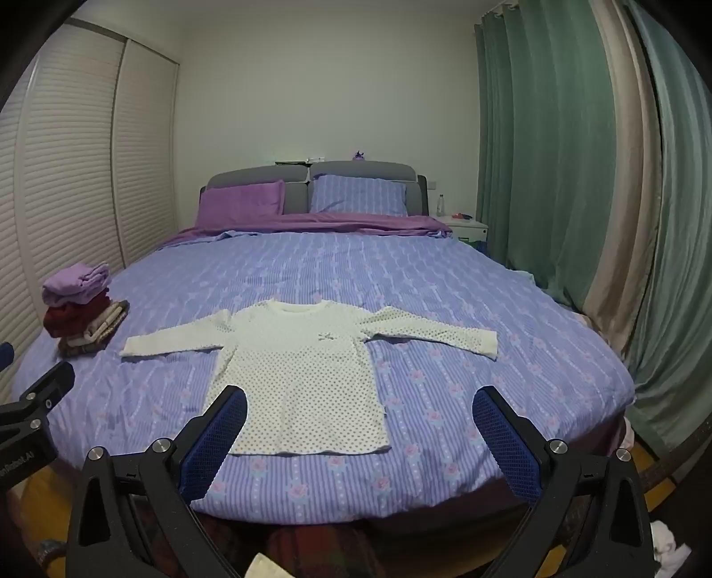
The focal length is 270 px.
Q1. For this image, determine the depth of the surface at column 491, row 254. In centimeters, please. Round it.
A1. 209

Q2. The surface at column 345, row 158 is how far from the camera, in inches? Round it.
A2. 83

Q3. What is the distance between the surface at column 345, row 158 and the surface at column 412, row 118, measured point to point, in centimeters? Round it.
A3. 72

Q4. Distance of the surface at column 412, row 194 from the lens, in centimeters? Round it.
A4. 201

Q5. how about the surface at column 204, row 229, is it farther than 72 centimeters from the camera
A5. Yes

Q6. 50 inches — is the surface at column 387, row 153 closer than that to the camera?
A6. No

